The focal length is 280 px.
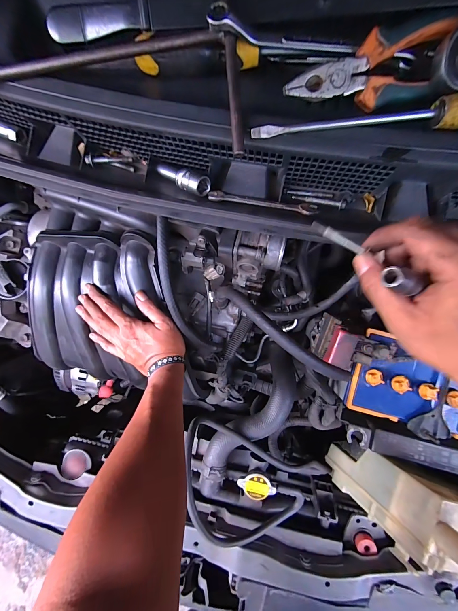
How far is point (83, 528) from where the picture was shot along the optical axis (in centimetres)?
19.2

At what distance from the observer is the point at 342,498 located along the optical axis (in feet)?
1.724

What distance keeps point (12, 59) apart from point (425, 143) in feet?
1.309

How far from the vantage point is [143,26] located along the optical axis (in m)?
0.256

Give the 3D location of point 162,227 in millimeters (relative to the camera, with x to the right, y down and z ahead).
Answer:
(-86, -101, 356)

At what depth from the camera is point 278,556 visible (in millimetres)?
445

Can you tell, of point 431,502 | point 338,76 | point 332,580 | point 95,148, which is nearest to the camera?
point 338,76

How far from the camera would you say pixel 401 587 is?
0.426 meters

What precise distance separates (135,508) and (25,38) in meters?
0.452

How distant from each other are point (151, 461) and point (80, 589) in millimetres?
88

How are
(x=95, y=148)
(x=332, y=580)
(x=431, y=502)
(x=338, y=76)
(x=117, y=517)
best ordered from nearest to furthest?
(x=117, y=517) < (x=338, y=76) < (x=95, y=148) < (x=431, y=502) < (x=332, y=580)

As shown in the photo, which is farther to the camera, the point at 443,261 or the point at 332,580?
the point at 332,580

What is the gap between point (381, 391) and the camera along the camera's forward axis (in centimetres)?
41.2

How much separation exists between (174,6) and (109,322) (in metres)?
0.351

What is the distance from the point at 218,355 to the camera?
0.467 meters

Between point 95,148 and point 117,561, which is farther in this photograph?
point 95,148

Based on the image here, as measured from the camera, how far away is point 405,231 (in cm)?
19.1

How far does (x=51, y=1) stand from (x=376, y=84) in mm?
340

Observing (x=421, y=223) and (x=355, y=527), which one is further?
(x=355, y=527)

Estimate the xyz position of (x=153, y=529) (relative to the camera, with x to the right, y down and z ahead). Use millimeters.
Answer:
(-56, 167, 206)

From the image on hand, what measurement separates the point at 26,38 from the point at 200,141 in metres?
0.212

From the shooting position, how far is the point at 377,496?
1.399 feet

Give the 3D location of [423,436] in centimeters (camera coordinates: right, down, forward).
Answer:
(28.3, 19.1, 40.4)
